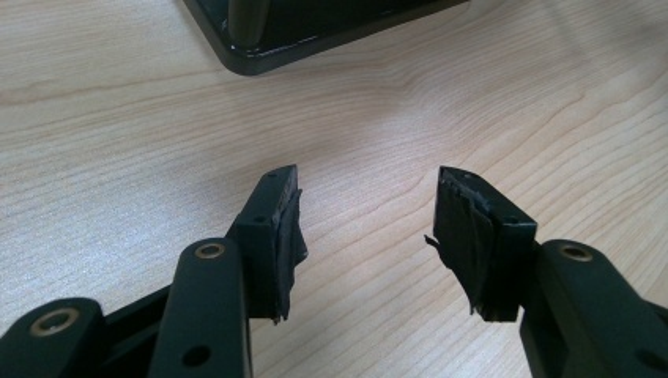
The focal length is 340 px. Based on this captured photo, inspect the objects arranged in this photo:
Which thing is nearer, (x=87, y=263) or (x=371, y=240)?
(x=87, y=263)

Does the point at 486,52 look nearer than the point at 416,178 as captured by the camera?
No

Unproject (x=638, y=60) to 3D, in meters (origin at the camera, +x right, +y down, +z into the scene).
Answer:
(0.246, -0.104, 0.274)

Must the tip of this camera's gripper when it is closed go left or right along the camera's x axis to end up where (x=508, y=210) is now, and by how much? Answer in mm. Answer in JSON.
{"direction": "right", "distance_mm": 29}

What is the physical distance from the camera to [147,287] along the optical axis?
119 millimetres

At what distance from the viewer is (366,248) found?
0.150 m

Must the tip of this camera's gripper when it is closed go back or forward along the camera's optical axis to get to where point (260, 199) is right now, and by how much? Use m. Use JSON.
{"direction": "back", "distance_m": 0.028}

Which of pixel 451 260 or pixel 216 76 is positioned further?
pixel 216 76

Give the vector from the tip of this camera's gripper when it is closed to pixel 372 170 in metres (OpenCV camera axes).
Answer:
(0.008, -0.011, 0.051)

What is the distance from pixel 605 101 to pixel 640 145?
0.039 metres

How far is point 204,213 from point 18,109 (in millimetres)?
75

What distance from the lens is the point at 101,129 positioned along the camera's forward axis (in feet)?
0.427

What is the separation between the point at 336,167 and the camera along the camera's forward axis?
15.7 centimetres

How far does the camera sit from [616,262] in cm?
19.8

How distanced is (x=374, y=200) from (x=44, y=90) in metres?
0.138

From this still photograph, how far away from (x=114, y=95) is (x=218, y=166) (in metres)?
0.049

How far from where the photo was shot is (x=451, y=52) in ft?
0.676

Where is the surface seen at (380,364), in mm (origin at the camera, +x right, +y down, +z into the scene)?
(19, 71, 137)

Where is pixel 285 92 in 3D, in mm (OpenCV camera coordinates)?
(-23, -46, 161)

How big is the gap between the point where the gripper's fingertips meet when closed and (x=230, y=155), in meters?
0.064

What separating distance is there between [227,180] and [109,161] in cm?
4.3

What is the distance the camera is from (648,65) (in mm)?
277

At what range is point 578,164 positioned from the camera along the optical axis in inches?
8.37

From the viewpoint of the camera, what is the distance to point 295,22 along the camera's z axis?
0.162 m

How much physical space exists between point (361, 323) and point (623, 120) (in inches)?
9.63

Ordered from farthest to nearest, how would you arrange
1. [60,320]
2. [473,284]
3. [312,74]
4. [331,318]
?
[312,74]
[331,318]
[473,284]
[60,320]

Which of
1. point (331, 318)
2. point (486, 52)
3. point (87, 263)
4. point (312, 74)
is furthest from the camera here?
point (486, 52)
